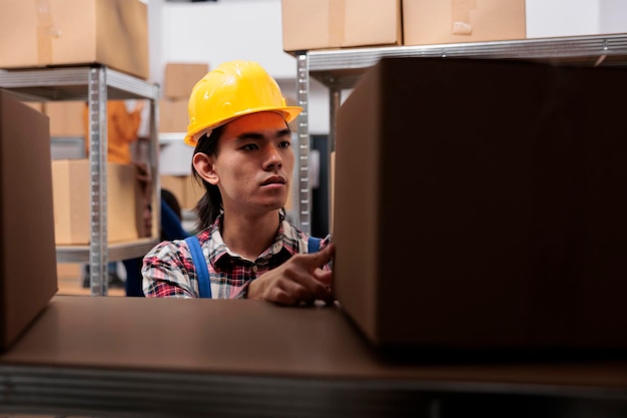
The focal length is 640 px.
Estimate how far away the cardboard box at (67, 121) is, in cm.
418.8
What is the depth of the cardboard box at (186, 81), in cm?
458.2
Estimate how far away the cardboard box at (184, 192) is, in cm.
478.5
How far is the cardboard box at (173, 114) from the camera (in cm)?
450.4
